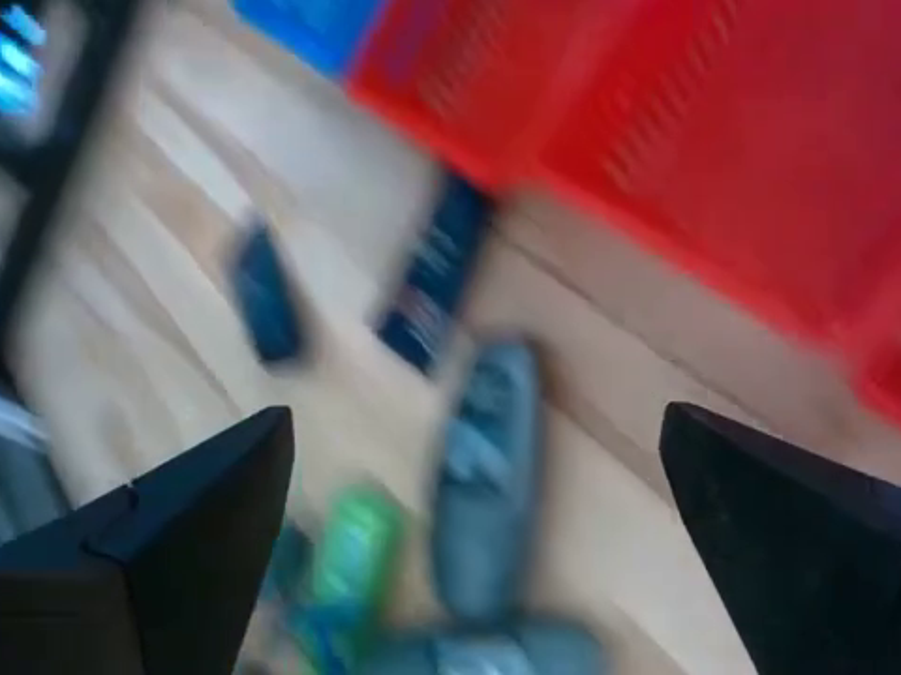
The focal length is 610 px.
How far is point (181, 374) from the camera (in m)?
0.422
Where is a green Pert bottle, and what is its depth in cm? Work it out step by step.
Position in the image: (355, 561)
Edges: (312, 570), (388, 591)
Size in pixels = √((388 − 312)² + (591 − 570)²) = 79 px
Real size ≈ 3.8 cm
Distance from the camera = focal length × real size / size in pixels = 610 × 3.8 / 79 = 29.3 cm
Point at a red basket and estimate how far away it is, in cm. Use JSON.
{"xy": [778, 122], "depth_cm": 21.6}
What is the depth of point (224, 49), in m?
0.429
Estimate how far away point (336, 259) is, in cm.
34.4
